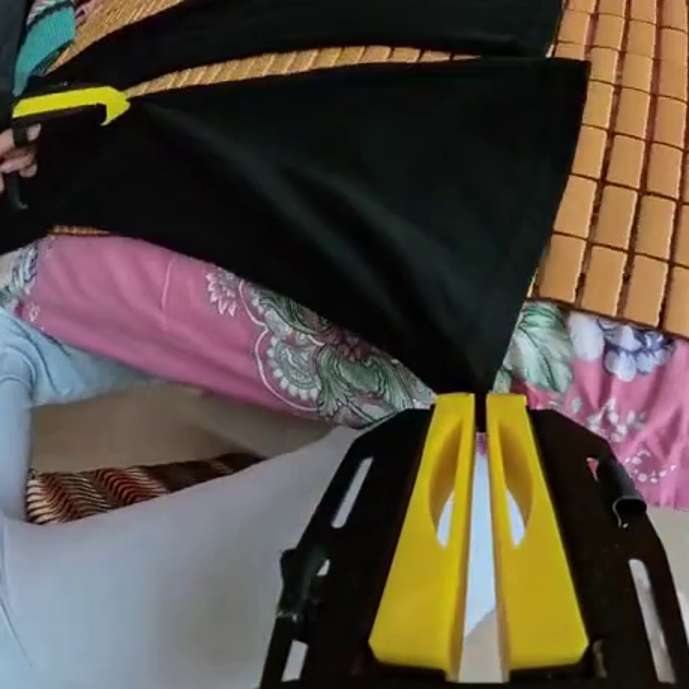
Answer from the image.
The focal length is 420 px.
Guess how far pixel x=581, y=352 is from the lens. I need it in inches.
6.9 in

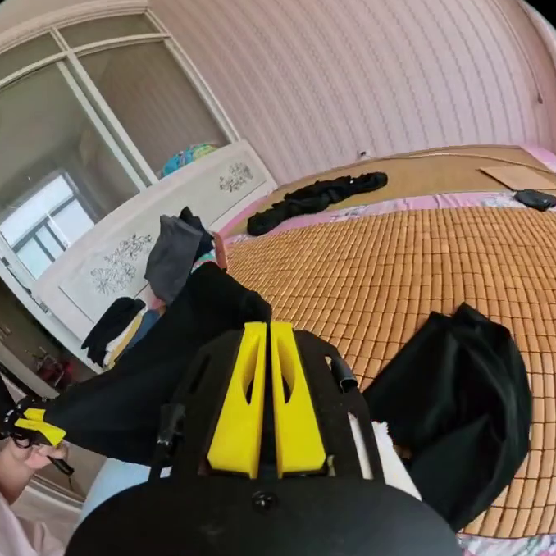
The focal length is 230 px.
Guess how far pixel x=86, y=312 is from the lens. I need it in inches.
32.9 in

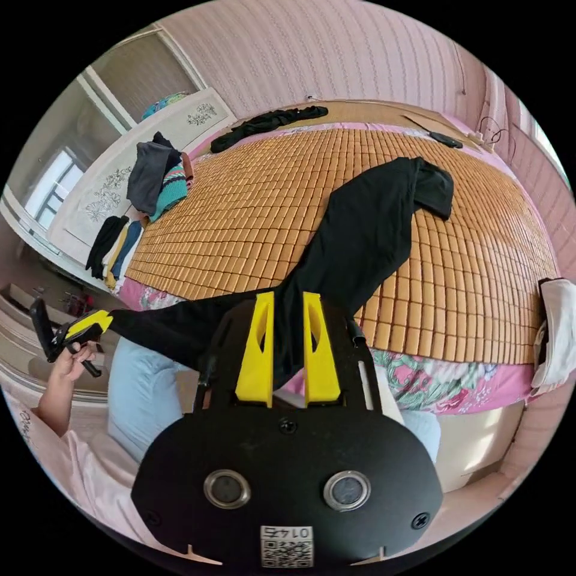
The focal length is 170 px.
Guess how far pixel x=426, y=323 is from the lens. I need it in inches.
7.4 in

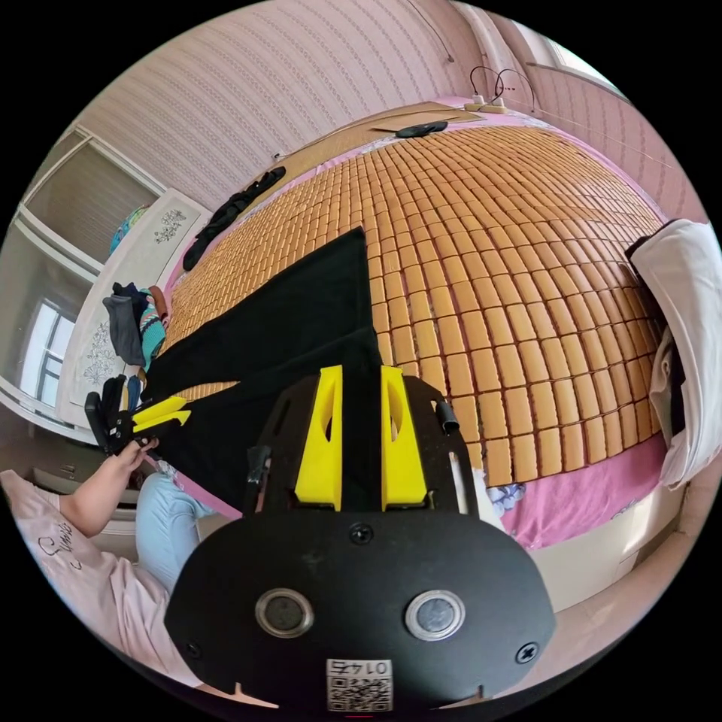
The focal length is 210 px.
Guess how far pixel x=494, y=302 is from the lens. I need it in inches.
6.4 in

